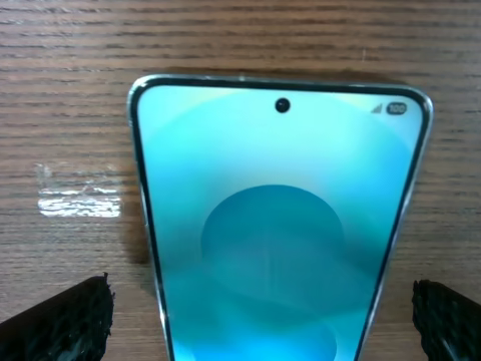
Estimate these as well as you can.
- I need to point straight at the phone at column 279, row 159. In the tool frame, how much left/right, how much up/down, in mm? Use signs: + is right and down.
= [3, -40]
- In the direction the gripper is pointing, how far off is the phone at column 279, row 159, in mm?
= 7
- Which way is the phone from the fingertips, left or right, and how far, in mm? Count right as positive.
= 3
